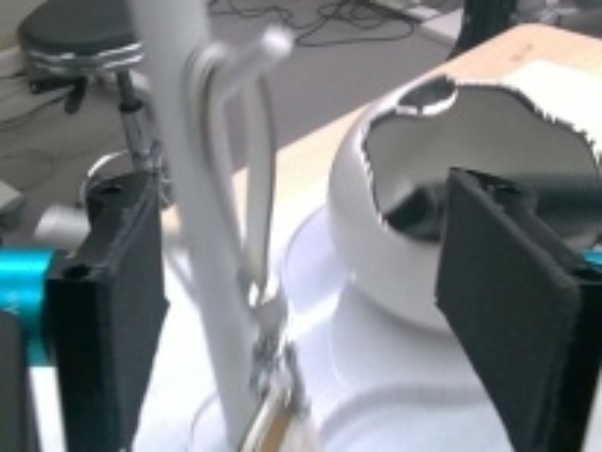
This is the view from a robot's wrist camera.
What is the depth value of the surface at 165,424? around 31.4 cm
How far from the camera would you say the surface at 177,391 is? around 32.8 cm
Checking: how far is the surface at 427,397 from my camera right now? around 31.5 cm
